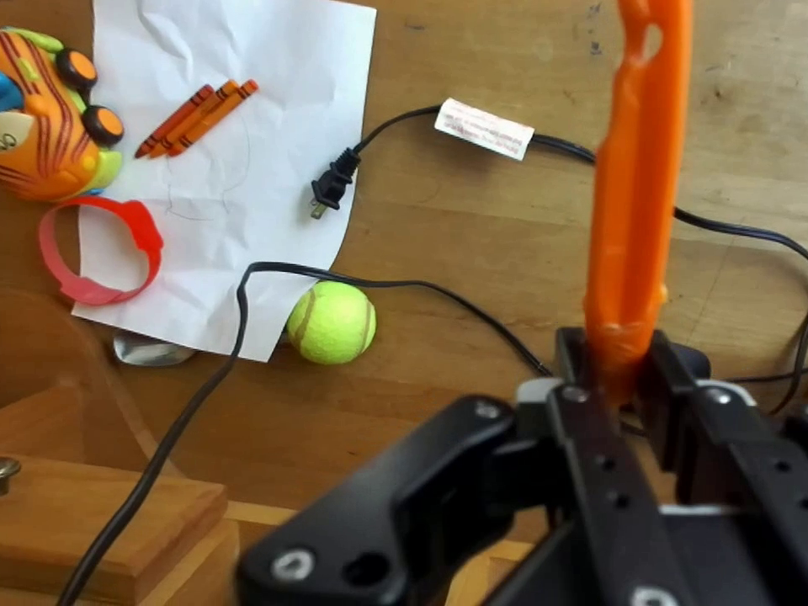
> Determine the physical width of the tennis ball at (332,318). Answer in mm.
Something like 58 millimetres.
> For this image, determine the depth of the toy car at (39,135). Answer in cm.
Close to 42.5 centimetres.
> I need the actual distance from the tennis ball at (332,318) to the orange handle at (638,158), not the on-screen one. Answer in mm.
roughly 342 millimetres
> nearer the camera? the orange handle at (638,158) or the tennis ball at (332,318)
The orange handle is closer.
